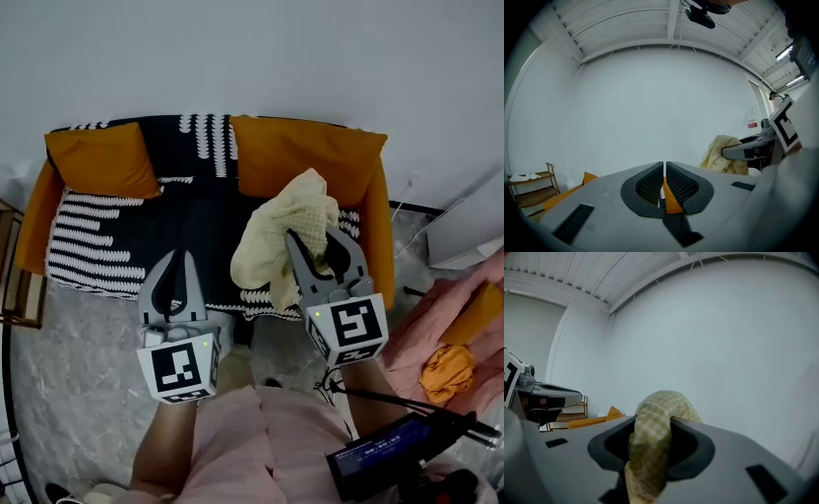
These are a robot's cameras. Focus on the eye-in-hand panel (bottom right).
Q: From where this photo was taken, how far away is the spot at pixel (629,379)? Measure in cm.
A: 99.8
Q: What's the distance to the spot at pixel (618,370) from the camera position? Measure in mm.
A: 1127
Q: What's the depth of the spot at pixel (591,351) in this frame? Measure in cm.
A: 126.5
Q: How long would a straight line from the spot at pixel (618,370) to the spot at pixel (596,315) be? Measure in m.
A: 1.401
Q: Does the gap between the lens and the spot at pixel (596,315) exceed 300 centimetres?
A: No.
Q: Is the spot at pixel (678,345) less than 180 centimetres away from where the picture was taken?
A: Yes.
